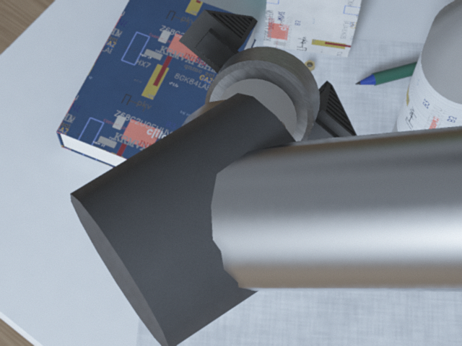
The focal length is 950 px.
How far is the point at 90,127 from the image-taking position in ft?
2.81

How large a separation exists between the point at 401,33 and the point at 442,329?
29.8 centimetres

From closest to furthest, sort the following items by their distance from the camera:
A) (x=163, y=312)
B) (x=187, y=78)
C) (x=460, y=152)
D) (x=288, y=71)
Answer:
(x=460, y=152) < (x=163, y=312) < (x=288, y=71) < (x=187, y=78)

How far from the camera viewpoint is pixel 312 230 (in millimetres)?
382

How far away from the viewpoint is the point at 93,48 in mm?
928

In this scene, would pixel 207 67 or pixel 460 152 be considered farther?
pixel 207 67

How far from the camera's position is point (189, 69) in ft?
2.89

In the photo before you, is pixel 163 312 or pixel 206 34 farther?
pixel 206 34

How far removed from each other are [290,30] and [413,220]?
22.13 inches

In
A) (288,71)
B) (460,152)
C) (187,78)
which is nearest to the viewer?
(460,152)

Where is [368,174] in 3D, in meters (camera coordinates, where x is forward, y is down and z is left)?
(0.373, 0.000, -0.054)

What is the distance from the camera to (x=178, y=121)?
86.0cm

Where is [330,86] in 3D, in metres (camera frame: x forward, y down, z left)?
(0.639, -0.058, -0.067)

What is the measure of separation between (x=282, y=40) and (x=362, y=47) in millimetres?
80

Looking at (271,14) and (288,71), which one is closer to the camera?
(288,71)

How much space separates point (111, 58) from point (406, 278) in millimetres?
562

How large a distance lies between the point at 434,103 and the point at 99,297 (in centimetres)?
32.7

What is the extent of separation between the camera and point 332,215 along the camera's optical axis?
0.38m

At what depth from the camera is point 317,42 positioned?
91.0 centimetres

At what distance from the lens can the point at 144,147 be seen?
33.41 inches

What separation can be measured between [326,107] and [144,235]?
22.5 cm

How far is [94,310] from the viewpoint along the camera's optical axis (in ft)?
2.70

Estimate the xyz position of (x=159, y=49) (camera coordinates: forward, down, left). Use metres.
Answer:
(0.890, -0.115, 0.066)
